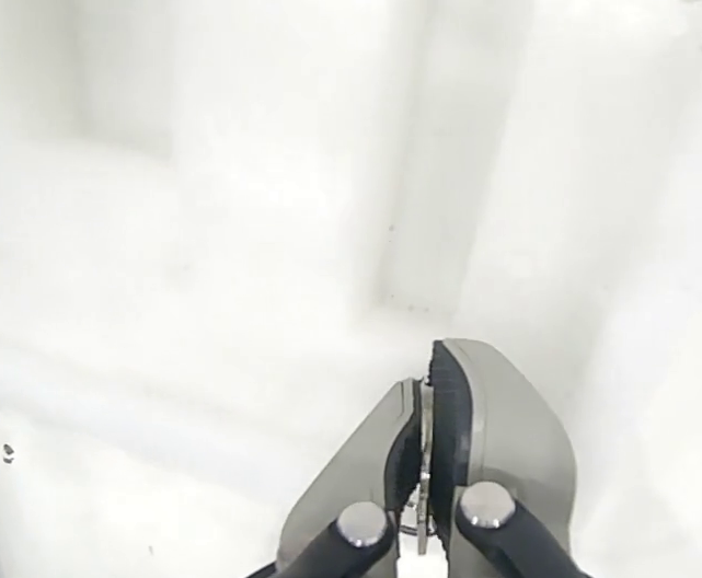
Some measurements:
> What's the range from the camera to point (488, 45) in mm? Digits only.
133
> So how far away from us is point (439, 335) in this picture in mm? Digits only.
150
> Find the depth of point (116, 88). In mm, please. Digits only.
175
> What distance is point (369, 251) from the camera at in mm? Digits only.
153
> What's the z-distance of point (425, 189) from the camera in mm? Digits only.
144
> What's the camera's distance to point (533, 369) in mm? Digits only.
141
